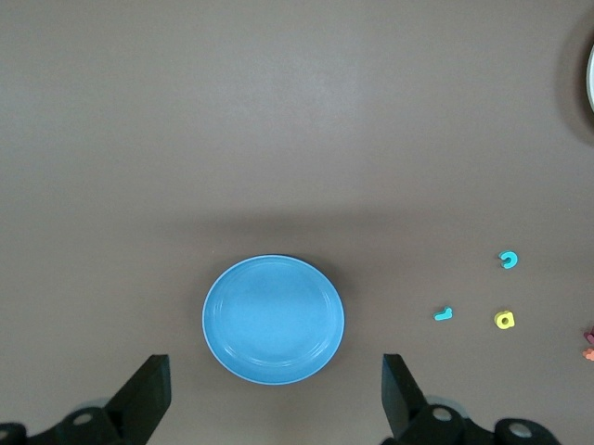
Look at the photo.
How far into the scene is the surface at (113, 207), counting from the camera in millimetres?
489 millimetres
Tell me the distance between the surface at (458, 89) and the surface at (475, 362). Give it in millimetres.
399 millimetres
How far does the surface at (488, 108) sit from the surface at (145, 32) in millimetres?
446 millimetres
